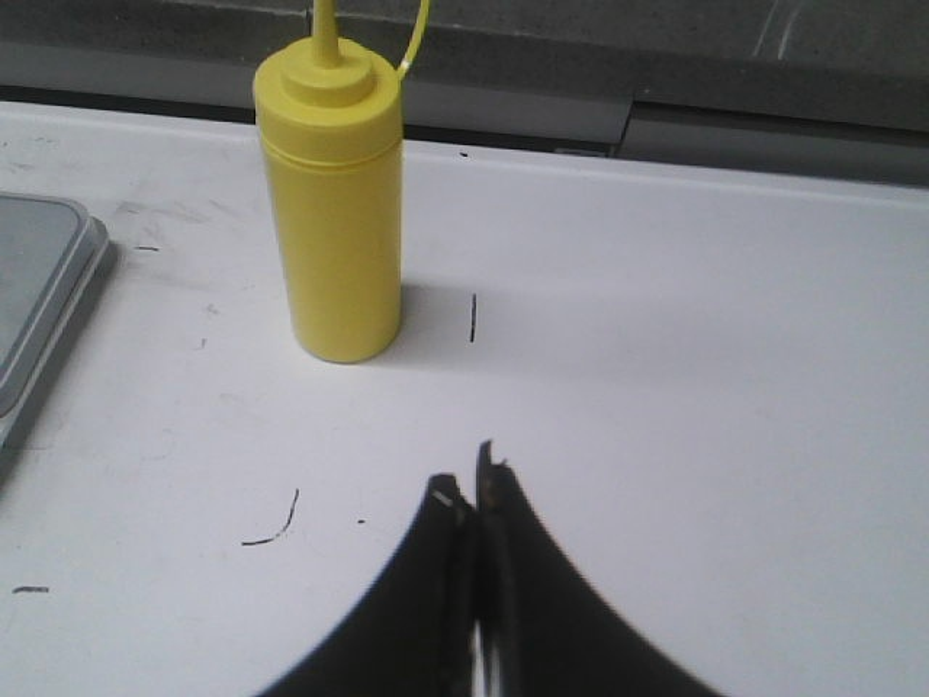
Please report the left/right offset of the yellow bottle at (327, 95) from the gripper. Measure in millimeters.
Should be 57 millimeters to the left.
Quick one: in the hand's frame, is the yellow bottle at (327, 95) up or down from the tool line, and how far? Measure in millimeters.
Go 59 millimeters up.
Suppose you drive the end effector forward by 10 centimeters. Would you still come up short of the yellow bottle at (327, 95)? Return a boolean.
True
